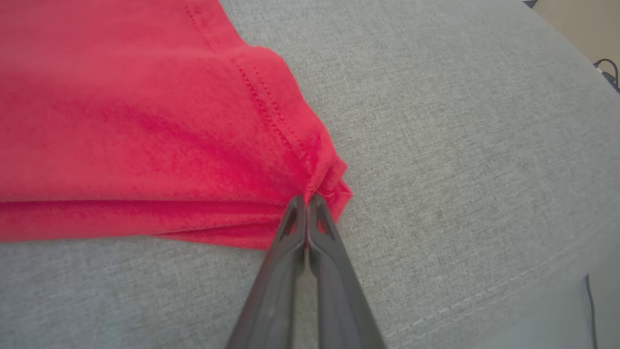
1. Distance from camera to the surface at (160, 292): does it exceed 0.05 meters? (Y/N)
Y.
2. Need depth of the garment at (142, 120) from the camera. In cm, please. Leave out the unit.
10.5
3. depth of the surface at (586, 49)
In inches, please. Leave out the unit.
24.5
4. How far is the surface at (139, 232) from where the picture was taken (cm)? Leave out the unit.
9.6
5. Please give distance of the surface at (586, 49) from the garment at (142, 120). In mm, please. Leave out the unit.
998
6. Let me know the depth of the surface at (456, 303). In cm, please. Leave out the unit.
9.5
